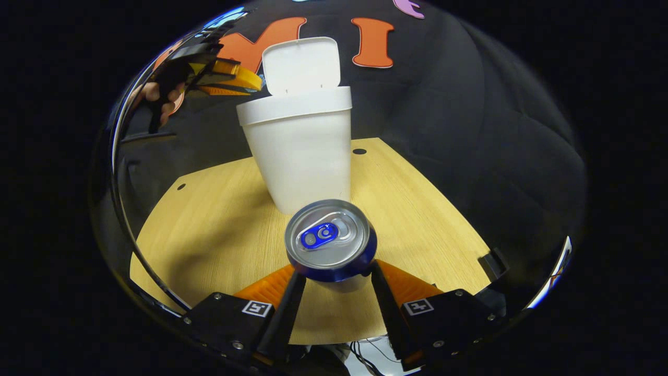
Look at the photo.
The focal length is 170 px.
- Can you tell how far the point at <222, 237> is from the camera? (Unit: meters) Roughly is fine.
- Maybe 0.29 m.
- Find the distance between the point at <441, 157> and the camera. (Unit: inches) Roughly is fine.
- That's 24 in.
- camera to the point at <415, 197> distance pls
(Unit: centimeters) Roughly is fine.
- 35 cm from the camera.
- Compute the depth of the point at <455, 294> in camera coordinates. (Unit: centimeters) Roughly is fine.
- Roughly 6 cm from the viewpoint.
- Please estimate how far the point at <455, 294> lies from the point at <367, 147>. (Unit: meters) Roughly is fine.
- It comes to 0.61 m.
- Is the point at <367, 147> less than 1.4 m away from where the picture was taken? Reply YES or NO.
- YES.
